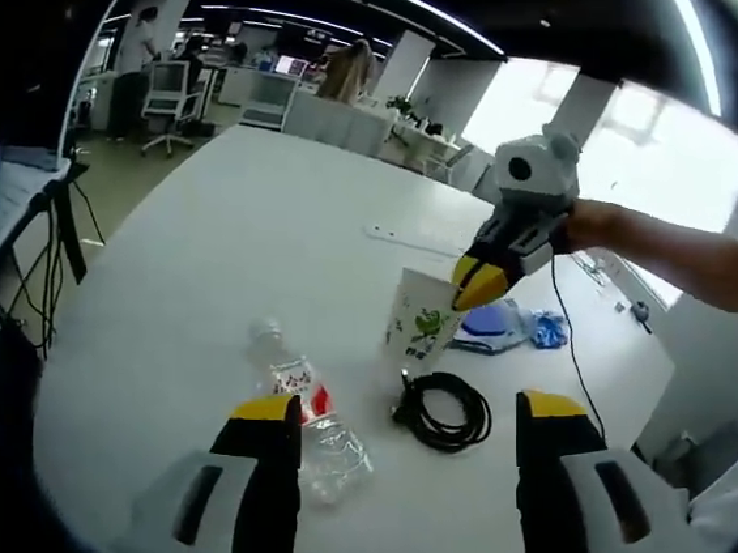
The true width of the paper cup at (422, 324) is 2 inches.
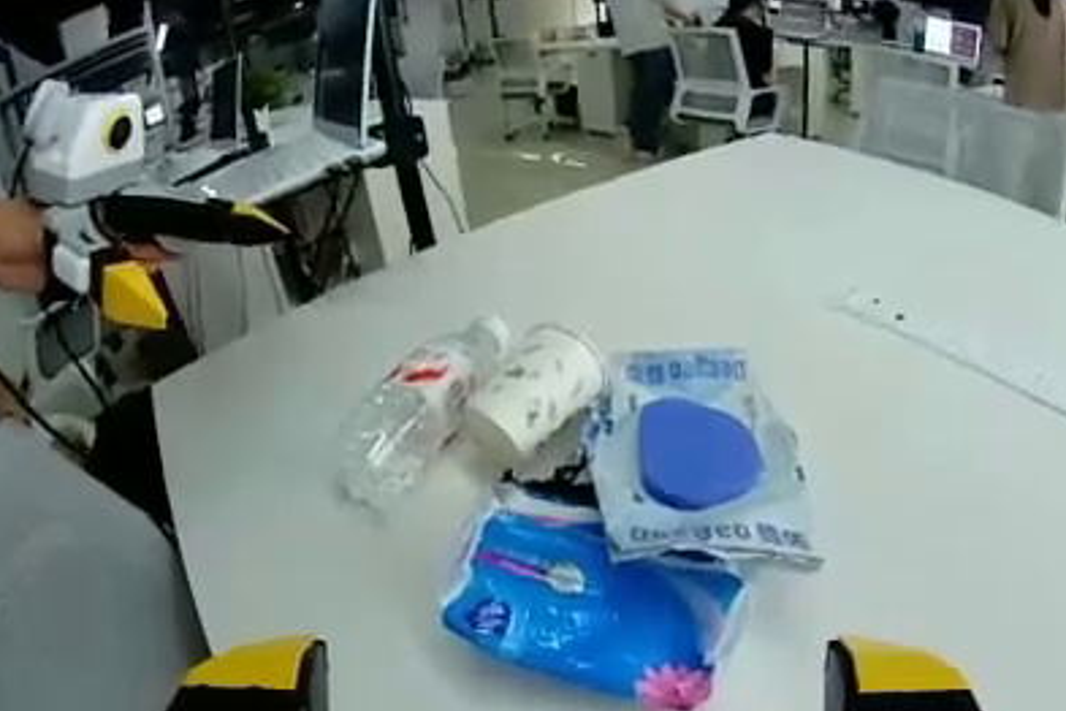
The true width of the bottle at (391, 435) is 2 inches.
